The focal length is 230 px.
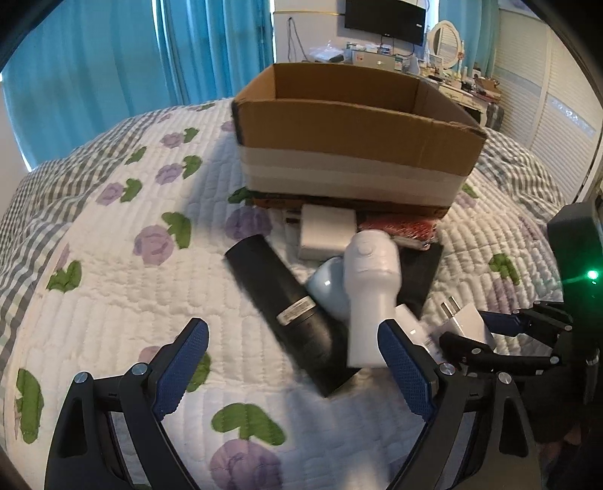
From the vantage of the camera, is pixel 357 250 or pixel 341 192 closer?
pixel 357 250

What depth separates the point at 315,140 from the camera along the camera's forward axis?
164 mm

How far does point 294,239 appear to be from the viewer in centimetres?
22.0

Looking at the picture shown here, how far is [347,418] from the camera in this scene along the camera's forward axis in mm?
128

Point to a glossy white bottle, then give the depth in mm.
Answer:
[371,301], 147 mm

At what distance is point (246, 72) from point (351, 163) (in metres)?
2.052

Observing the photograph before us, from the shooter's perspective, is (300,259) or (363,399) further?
(300,259)

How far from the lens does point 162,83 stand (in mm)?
1261

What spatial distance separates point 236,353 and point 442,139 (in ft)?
0.774

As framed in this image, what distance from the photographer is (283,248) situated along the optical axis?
21.5 centimetres

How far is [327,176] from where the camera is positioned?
0.194 m

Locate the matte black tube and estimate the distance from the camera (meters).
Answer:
[286,313], 0.171 meters

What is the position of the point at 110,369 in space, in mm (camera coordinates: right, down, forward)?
(-147, 90, 127)

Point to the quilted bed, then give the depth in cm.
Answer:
(112,301), 15.0 cm

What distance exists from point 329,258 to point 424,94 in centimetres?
27.7

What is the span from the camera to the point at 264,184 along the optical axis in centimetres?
20.2

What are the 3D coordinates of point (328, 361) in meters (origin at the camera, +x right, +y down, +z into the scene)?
(0.025, 0.075, 0.155)

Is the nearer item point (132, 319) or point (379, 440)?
point (379, 440)

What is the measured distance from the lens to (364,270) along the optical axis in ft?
0.497

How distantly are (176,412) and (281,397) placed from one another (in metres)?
0.078

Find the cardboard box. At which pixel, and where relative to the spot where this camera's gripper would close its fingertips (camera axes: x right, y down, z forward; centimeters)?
[350, 139], offset (4.4, -12.7, 2.9)
